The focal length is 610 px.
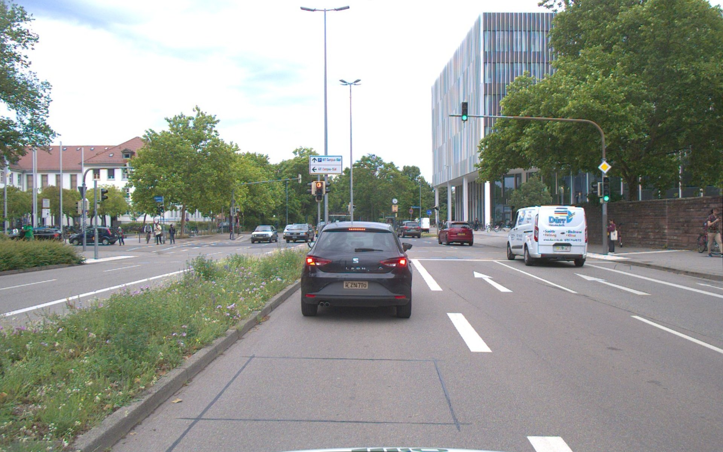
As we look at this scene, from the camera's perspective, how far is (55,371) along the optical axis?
17.5 ft

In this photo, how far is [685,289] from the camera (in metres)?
14.2

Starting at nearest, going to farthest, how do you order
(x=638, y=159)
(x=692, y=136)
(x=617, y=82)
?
(x=617, y=82) → (x=692, y=136) → (x=638, y=159)

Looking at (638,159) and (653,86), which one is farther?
(638,159)

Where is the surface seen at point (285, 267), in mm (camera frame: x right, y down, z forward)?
(-2030, 1070, 15152)

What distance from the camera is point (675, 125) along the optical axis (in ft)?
100

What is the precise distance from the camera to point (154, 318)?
22.7 ft

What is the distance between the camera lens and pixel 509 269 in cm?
1872

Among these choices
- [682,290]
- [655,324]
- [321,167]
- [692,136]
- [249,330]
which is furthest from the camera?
[692,136]

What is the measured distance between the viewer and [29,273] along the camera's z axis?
68.1 feet

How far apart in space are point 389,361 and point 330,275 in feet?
7.59

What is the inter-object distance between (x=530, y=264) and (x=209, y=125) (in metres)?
49.0

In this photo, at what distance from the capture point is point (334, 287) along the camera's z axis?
8585 mm

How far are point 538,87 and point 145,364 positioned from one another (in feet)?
98.5

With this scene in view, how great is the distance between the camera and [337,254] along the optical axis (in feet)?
28.4

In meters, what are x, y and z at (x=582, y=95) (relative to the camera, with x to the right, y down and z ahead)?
(10.32, -5.80, 29.13)

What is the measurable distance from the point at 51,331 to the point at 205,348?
2.12m

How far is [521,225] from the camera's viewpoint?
2204 centimetres

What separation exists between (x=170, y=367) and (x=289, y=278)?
7.19 metres

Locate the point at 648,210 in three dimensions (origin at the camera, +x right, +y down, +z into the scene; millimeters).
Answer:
(14145, -559, 30637)

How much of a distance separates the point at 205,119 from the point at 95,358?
195 ft

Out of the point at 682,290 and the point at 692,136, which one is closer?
the point at 682,290

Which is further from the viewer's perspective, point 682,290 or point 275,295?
point 682,290
